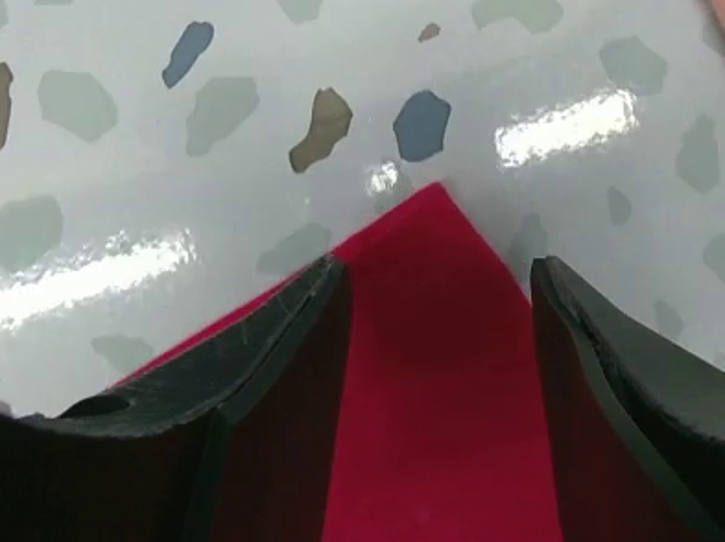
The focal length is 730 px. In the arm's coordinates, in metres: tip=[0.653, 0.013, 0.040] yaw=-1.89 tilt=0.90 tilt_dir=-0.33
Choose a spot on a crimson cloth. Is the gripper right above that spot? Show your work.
Crimson cloth: pixel (439, 415)
Spot straight below the gripper: (437, 268)
Gap right in the picture ≈ 0.000 m
Gap up in the picture ≈ -0.033 m
Picture right, in the arm's axes = (cos(yaw), sin(yaw)) = (cos(-1.89), sin(-1.89)) = (-0.314, -0.949)
Picture up, in the arm's axes = (-sin(yaw), cos(yaw)) = (0.949, -0.314)
Move = gap right * picture right + gap up * picture up = 0.000 * (-0.314, -0.949) + (-0.033) * (0.949, -0.314) = (-0.031, 0.010) m
Goal = tip + move = (0.653, 0.013) + (-0.031, 0.010) = (0.622, 0.023) m
Distance to move = sqrt((-0.031)^2 + 0.010^2) = 0.033 m
Lined up (within 0.02 m)? 0.033 >= 0.02, so no
